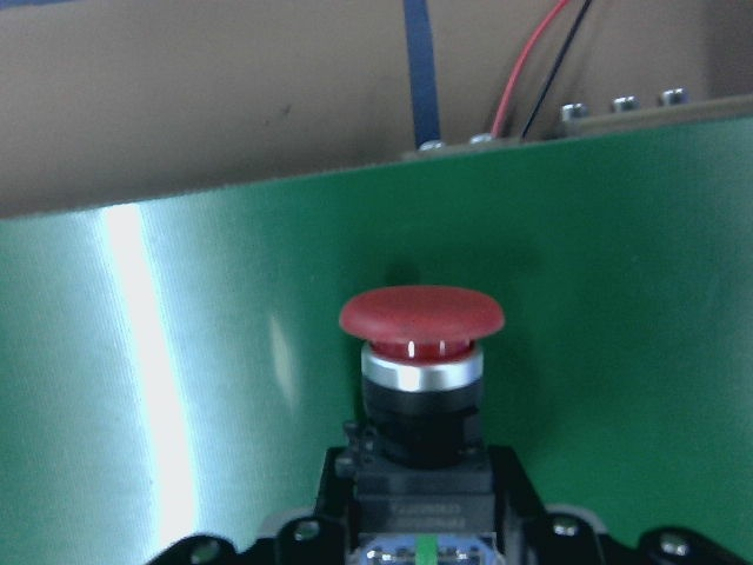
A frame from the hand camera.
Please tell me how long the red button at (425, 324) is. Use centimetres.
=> 4.3
